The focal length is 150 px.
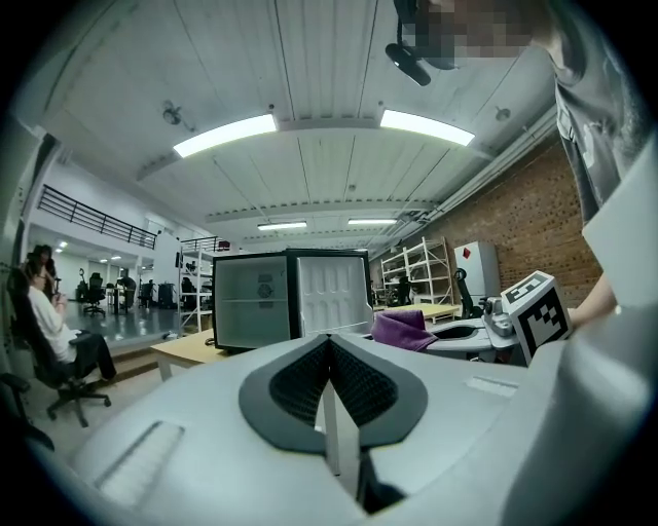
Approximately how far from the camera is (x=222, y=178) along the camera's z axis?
6.921ft

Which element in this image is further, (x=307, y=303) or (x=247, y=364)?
(x=307, y=303)

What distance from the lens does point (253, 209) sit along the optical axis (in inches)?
127.94

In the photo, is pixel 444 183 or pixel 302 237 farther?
pixel 302 237

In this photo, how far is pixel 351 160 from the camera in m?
2.098

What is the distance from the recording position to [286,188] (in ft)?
8.796

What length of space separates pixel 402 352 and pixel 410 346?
0.397ft

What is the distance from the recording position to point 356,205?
3322 millimetres

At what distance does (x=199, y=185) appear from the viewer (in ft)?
6.987

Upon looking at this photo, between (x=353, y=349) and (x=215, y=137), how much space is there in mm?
1932

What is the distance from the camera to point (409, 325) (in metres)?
0.183

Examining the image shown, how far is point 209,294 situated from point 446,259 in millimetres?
5427

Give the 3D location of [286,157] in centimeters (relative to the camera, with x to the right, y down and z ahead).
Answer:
(-58.2, -146.5, 194.4)

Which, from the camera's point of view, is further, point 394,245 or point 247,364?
point 394,245

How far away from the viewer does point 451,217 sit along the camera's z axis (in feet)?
9.597

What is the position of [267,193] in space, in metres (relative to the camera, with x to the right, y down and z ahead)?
(-1.146, -1.291, 2.764)

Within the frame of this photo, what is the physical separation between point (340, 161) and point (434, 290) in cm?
360.6

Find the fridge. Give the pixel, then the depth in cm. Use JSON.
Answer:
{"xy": [257, 303], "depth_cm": 84.8}
